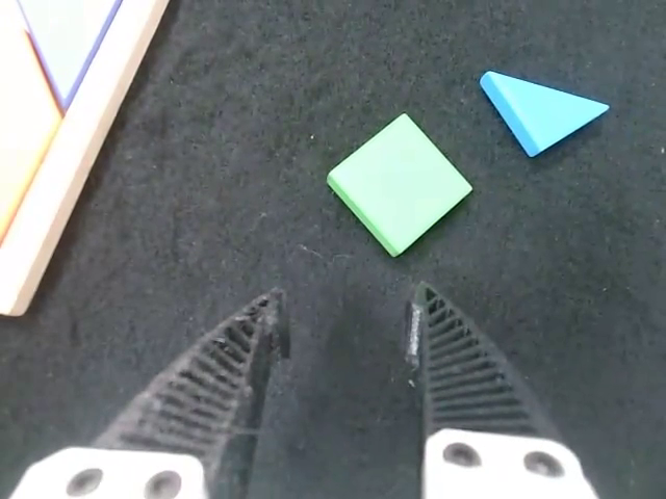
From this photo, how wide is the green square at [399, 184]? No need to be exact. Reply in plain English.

Approximately 4 cm.

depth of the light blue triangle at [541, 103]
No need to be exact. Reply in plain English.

Roughly 17 cm from the viewpoint.

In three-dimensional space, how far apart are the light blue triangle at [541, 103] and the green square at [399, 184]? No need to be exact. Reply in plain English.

Approximately 6 cm.

